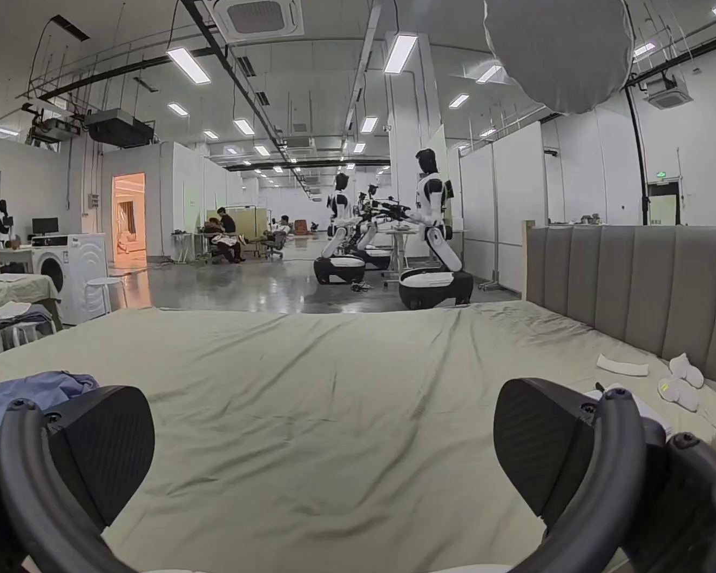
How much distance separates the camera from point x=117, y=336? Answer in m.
0.88 meters.
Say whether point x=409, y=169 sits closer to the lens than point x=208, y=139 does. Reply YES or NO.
YES.
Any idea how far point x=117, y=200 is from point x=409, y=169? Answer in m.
7.67 meters.
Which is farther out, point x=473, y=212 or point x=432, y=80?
Point x=432, y=80.
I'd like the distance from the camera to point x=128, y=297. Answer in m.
3.53 meters.
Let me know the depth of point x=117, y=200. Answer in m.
6.38 meters.
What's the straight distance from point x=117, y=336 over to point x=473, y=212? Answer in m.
4.38 meters.
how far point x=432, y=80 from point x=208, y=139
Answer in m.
6.51 meters.
